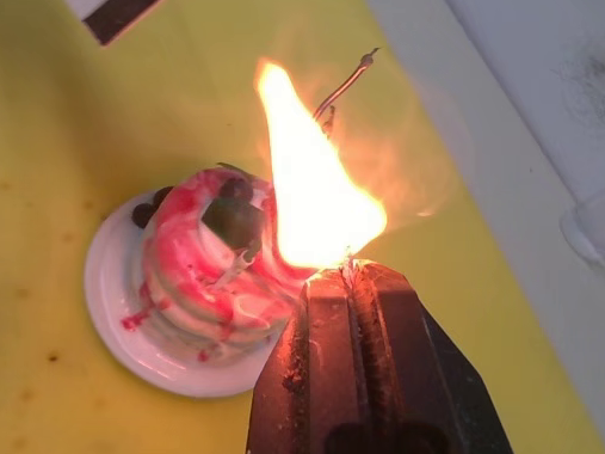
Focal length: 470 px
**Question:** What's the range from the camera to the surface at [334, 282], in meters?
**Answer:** Looks like 0.084 meters.

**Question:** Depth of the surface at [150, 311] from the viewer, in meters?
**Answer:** Its depth is about 0.209 meters.

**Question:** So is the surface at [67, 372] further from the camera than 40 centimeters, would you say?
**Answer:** no

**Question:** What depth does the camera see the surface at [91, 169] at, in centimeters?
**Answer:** Roughly 26.4 centimeters from the viewpoint.

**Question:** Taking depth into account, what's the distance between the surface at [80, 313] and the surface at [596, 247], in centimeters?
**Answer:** The distance is about 53.3 centimeters.

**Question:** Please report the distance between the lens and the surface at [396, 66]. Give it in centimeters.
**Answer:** That's 52.0 centimeters.

